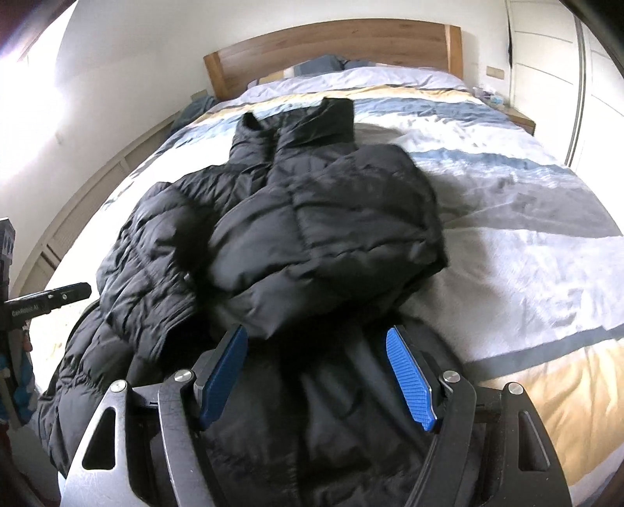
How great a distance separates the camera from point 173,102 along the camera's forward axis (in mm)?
1338

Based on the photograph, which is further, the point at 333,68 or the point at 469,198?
the point at 333,68

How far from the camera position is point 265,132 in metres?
0.430

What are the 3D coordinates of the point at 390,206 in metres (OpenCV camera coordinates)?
(0.067, -0.053, 0.205)

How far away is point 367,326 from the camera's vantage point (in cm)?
18.2

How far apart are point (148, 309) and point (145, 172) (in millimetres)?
864

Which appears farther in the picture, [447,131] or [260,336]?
[447,131]

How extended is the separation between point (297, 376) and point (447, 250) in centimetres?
21.4

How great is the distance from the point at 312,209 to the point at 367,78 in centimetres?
124.3

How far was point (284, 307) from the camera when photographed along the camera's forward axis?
164 mm

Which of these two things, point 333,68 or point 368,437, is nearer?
point 368,437

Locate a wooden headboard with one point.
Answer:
(332, 47)

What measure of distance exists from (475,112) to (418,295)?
89.1 cm

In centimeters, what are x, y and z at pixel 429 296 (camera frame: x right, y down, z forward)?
(11.4, 3.1, 22.2)

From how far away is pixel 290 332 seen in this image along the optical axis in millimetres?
170

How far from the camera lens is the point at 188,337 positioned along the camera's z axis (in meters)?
0.163

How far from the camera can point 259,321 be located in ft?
0.541

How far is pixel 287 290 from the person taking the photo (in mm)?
167
